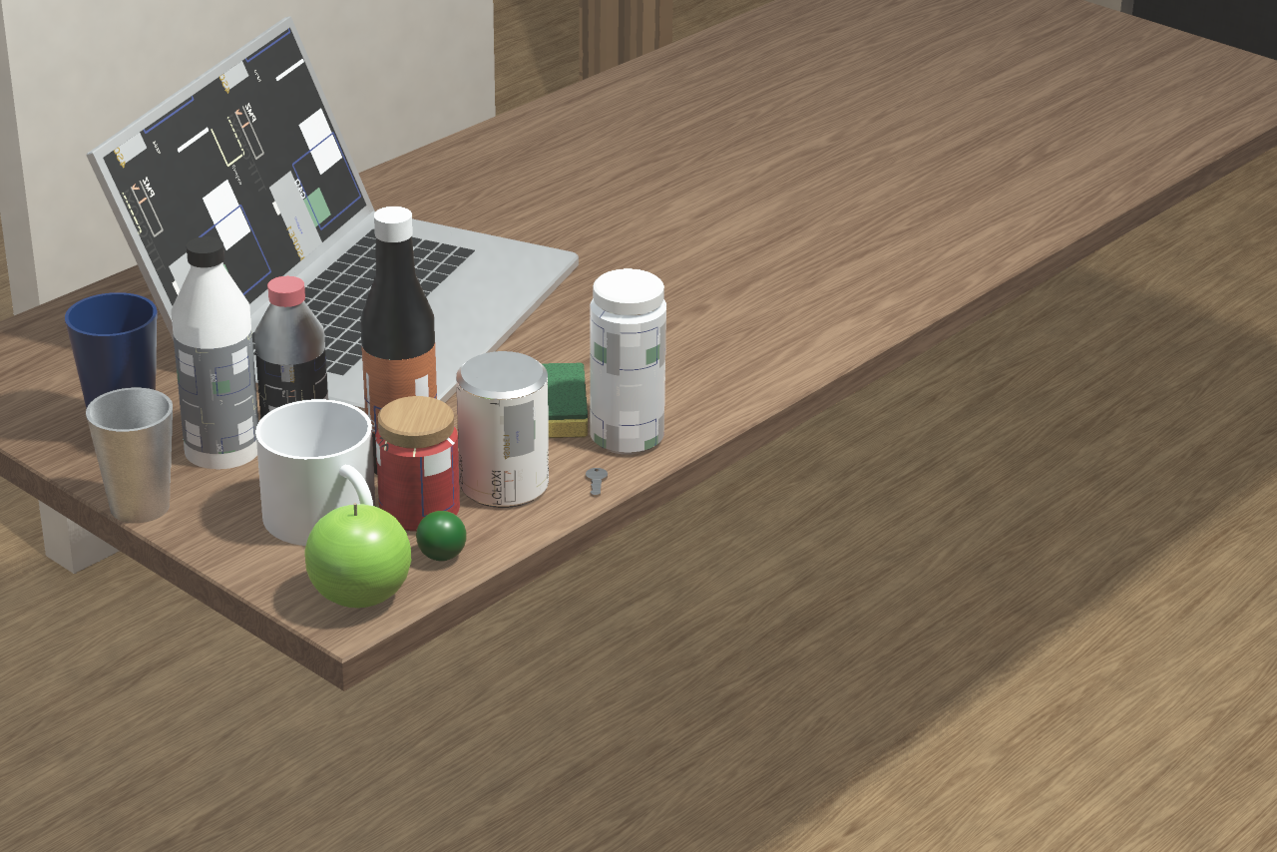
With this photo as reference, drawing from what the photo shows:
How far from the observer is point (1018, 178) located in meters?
2.615

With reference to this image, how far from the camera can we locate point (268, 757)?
3.080m

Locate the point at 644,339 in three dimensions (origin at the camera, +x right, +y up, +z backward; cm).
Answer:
(0.5, 7.1, -208.0)

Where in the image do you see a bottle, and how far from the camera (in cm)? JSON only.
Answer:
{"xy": [289, 348], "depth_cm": 208.0}

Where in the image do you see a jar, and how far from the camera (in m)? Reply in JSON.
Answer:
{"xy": [417, 459], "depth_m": 1.994}

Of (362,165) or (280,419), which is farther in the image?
(362,165)

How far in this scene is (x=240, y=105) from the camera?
2348 mm

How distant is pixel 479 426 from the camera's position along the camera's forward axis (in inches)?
79.82

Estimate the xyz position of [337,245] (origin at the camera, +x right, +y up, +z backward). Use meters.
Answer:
(-0.291, 0.174, -2.439)

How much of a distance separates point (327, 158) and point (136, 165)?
280 mm

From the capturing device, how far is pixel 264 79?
2385 millimetres

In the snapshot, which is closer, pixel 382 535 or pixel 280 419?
pixel 382 535

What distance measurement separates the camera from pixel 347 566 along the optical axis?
189.9 cm

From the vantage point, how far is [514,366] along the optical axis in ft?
6.712

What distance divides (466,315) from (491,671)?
3.292 feet

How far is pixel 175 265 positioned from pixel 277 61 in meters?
0.275

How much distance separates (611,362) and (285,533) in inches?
11.93

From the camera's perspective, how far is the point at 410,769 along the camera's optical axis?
3.064m
